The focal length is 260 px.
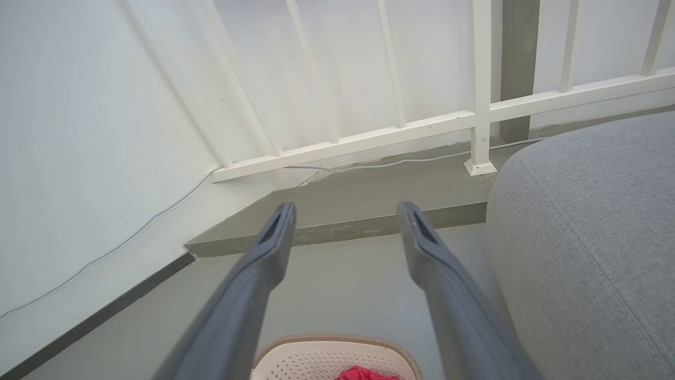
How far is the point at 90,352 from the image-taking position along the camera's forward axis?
0.70m

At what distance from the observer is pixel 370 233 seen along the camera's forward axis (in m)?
0.73

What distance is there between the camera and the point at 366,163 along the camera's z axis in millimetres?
958

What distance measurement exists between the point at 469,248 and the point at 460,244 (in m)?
0.02

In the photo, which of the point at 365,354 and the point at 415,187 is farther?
the point at 415,187

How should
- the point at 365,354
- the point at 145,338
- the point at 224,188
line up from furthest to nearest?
the point at 224,188 > the point at 145,338 > the point at 365,354

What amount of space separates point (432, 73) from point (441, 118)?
24.4cm

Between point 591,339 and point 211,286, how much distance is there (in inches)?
33.32

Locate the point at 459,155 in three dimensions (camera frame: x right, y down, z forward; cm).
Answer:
(38.7, -10.5, 81.5)

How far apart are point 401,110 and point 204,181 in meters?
0.66

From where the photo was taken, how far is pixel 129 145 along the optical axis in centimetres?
70.4

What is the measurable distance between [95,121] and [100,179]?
15.6 centimetres

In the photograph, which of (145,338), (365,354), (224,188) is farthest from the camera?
(224,188)

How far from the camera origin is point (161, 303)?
0.78 metres

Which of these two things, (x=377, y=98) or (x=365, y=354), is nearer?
(x=365, y=354)

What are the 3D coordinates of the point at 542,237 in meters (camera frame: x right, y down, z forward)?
(0.228, 0.054, 0.279)

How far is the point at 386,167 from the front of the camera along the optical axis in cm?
89.1

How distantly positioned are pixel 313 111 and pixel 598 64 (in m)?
0.79

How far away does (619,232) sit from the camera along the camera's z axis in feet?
0.71

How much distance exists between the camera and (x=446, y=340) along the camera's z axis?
2.52 inches

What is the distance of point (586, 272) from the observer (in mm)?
222

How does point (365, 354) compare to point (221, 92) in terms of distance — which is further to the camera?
point (221, 92)

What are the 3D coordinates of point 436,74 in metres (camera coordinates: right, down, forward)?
(0.321, -0.369, 0.824)
